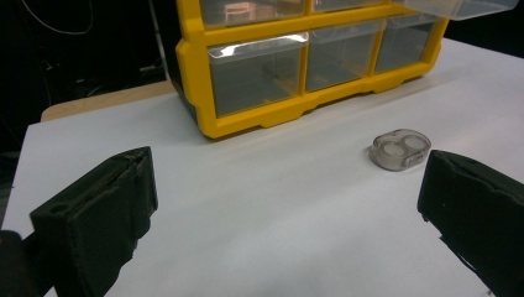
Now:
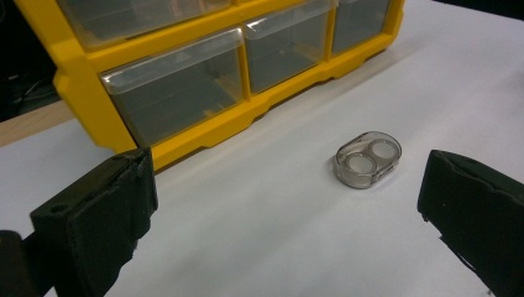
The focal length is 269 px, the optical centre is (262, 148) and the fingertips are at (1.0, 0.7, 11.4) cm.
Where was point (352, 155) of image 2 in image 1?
[387, 143]
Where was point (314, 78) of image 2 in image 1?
[357, 88]
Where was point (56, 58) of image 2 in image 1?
[186, 29]
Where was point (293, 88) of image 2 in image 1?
[339, 93]
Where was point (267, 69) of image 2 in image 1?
[318, 76]
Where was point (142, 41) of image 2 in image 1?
[239, 29]
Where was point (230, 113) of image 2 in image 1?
[286, 102]
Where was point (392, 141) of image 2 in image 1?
[422, 137]
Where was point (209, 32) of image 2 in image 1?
[284, 32]
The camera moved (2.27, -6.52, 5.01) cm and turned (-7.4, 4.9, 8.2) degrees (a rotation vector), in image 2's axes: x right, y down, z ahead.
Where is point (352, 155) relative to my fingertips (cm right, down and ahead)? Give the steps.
Same point in image 1: (387, 143)
Lens distortion: small
Corrected for the turn = (387, 143) rotated by (7.4, -4.9, -8.2) degrees = (357, 93)
Parallax in y = 93 - 155 = -62 px
Pixels from centre = 93 - 148 = -55 px
Depth = (focal length · move down - pixels from centre · move ahead) / parallax = (269 · (-6.52) - (-55) · 5.01) / (-62) = (-1753.88 - (-275.55)) / (-62) = -1478.33 / (-62) = 23.8 cm
Right of the camera = (x - centre x) · depth / focal length = (352 - 262) · 23.8 / 269 = 8.0 cm
Down from the camera = (y - centre y) · depth / focal length = (155 - 148) · 23.8 / 269 = 0.6 cm
Offset = (right, down, depth) - fingertips = (8.0, 0.6, 23.8) - (1.0, 0.7, 11.4) = (7.0, -0.1, 12.4) cm
Between the fingers? no
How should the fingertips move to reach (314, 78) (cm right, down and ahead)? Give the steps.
Same point in image 1: (357, 88)
Lens distortion: small
Corrected for the turn = (357, 88) rotated by (7.4, -4.9, -8.2) degrees = (323, 41)
Parallax in y = 41 - 78 = -37 px
Pixels from centre = 41 - 148 = -107 px
Depth = (focal length · move down - pixels from centre · move ahead) / parallax = (269 · (-6.52) - (-107) · 5.01) / (-37) = (-1753.88 - (-536.07)) / (-37) = -1217.81 / (-37) = 32.9 cm
Right of the camera = (x - centre x) · depth / focal length = (314 - 262) · 32.9 / 269 = 6.4 cm
Down from the camera = (y - centre y) · depth / focal length = (78 - 148) · 32.9 / 269 = -8.6 cm
Offset = (right, down, depth) - fingertips = (6.4, -8.6, 32.9) - (1.0, 0.7, 11.4) = (5.4, -9.3, 21.5) cm
Between the fingers? no
